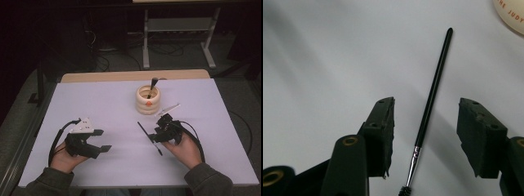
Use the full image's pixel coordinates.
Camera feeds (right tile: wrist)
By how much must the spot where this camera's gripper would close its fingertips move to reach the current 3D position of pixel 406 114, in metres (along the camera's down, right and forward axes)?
(0.006, -0.008, 0.039)

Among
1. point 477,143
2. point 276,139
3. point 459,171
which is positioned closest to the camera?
point 477,143

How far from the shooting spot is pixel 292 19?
22.7cm

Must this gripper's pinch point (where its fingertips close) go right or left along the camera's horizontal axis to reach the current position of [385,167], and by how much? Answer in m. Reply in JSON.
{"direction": "left", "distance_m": 0.022}

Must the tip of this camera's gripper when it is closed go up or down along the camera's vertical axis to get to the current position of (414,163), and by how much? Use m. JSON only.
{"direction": "down", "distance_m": 0.042}

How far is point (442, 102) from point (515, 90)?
58mm

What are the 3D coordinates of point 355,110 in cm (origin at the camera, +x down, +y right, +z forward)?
(1.1, -3.4, 16.4)

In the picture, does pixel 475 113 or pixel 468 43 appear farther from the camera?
pixel 468 43

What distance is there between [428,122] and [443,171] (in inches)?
1.51

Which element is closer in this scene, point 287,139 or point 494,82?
point 494,82

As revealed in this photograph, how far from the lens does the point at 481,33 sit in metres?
0.15

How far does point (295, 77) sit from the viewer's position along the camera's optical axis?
0.640ft

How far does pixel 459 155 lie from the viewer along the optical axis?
128 mm

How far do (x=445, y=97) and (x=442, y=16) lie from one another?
0.09 meters

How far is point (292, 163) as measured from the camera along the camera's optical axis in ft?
0.54

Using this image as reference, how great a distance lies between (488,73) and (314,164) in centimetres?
16.7

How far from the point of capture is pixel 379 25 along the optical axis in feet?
0.62

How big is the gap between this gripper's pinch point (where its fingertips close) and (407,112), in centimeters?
4.0

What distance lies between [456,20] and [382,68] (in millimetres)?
86

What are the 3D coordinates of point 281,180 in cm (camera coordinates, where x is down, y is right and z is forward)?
(2.5, -3.4, 5.6)

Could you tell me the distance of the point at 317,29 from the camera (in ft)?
0.69

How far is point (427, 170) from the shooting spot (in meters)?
0.13

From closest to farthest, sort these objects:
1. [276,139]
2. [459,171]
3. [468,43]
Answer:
[459,171], [468,43], [276,139]

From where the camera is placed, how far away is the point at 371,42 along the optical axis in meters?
0.18

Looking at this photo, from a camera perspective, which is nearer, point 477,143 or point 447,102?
point 477,143

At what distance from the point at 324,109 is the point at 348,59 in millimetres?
55

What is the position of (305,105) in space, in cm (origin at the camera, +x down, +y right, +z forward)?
(0.8, -8.6, 18.0)
